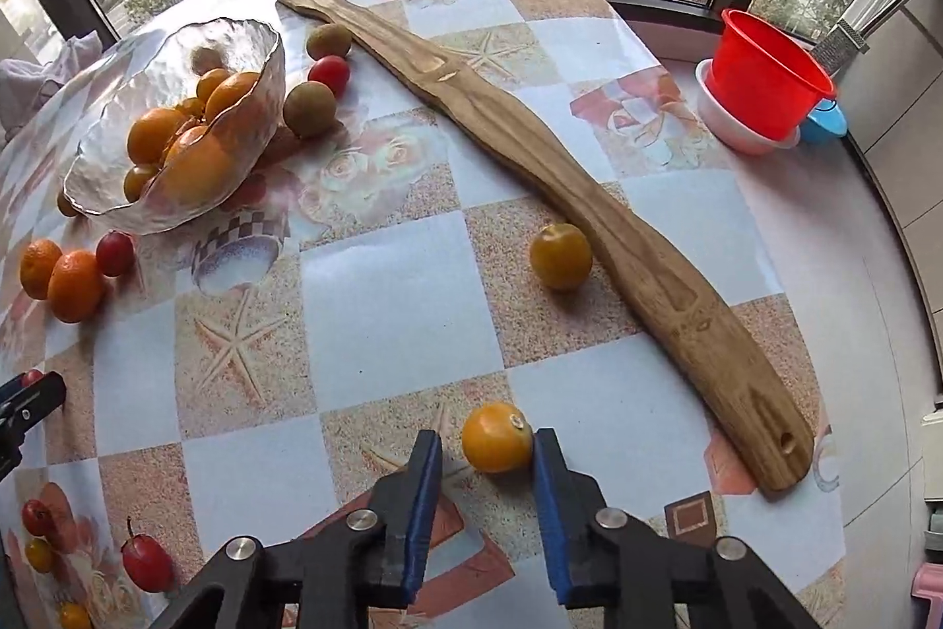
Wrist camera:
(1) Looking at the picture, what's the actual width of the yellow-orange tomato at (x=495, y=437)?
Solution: About 2.0 centimeters
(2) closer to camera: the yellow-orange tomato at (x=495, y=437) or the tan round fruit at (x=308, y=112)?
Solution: The yellow-orange tomato
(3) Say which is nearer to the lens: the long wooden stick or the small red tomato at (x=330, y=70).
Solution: The long wooden stick
